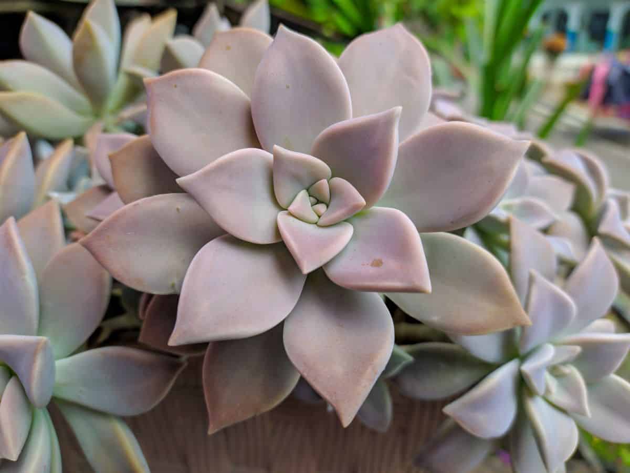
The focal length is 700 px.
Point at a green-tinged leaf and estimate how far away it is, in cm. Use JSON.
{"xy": [440, 371], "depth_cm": 21.8}
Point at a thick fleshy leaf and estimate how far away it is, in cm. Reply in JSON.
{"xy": [339, 341], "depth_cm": 18.1}
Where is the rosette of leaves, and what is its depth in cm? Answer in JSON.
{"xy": [305, 214], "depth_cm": 19.2}
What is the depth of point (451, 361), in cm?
21.9
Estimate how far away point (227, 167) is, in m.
0.181
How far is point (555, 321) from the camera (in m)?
0.215
